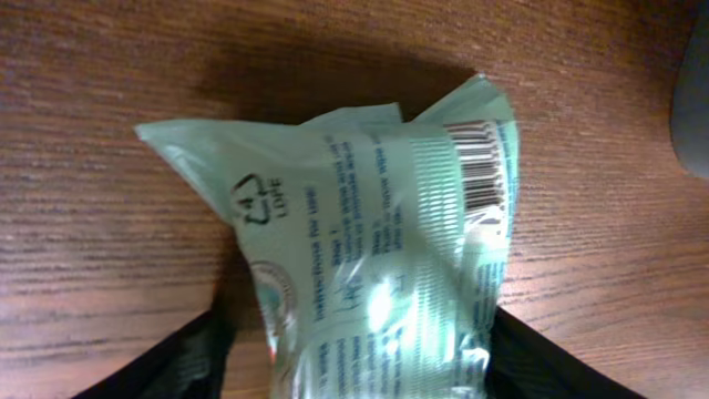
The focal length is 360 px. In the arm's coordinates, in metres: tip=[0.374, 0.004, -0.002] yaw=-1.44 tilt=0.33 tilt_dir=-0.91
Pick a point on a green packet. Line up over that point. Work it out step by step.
Green packet: pixel (366, 200)
Spot straight below the gripper: (352, 327)
Offset right in the image: about -0.002 m
Offset up in the image: about 0.041 m
Image right, in the arm's axes = (cos(yaw), sin(yaw)) = (cos(-1.44), sin(-1.44)) = (0.130, -0.991)
Image up, in the arm's axes = (-sin(yaw), cos(yaw)) = (0.991, 0.130)
Move = offset right * image right + offset up * image up = -0.002 * (0.130, -0.991) + 0.041 * (0.991, 0.130) = (0.040, 0.007) m
Target = tip + move = (0.374, 0.004) + (0.040, 0.007) = (0.414, 0.011) m
Length of the move = sqrt(0.040^2 + 0.007^2) = 0.041 m
Lined up before the move (within 0.02 m)? 0.041 >= 0.02, so no
